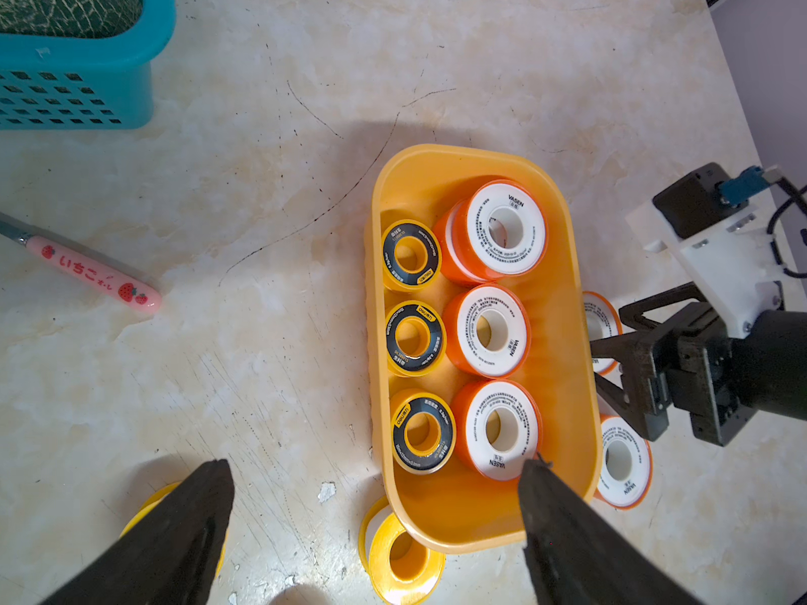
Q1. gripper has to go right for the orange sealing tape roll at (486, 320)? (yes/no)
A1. Yes

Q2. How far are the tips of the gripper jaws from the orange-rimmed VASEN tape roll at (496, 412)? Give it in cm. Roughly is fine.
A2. Roughly 21 cm.

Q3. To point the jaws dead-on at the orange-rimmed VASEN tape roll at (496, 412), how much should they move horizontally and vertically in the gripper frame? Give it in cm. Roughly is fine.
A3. It's 11 cm right and 12 cm down.

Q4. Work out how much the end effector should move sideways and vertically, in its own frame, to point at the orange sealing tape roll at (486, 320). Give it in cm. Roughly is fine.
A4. It's 10 cm right and 6 cm down.

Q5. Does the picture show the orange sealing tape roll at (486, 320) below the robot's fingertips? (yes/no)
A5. No.

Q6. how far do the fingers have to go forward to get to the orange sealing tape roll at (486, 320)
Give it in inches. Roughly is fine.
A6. I'd say 7 in.

